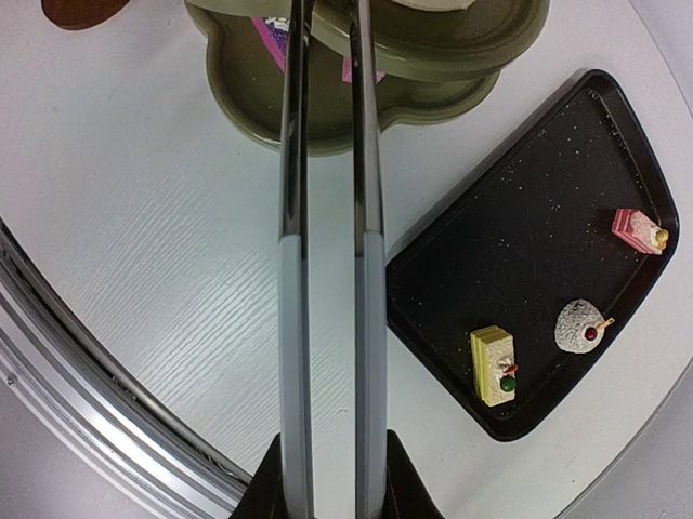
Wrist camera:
Next, the distance between the black tray at [520, 249] and pixel [558, 200]. Tell me briefly.
Estimated: 2.6 inches.
Measure pixel [528, 165] to pixel [47, 275], straight line. Tell me briefly.
About 17.5 inches apart.
What is the Euclidean distance between pixel [159, 25] and pixel [265, 137]? Answer in a sentence.
It comes to 5.7 inches.
Quick one: depth of the black tray at [520, 249]? Answer in a sentence.
The depth is 12.3 inches.
Length of the straight line joining pixel [105, 116] and pixel [481, 408]? Tell me briefly.
Approximately 16.7 inches.
What is the depth value of pixel [159, 25]? Answer in a sentence.
It's roughly 9.6 inches from the lens.
camera distance: pixel [105, 116] less than pixel [481, 408]?
Yes.
Depth estimate for pixel [528, 165], please. Tell me briefly.
Somewhere near 11.9 inches.
